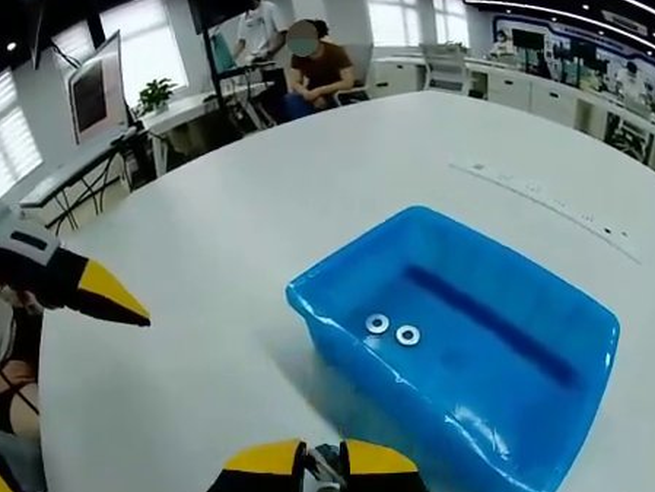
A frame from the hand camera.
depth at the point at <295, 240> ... 11.8 inches.
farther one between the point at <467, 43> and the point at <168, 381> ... The point at <467, 43>.
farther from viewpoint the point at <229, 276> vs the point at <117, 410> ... The point at <229, 276>.
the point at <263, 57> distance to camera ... 80.1 inches.
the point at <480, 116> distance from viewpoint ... 24.3 inches.
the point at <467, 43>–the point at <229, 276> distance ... 209.1 inches.
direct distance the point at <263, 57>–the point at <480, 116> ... 79.2 inches.
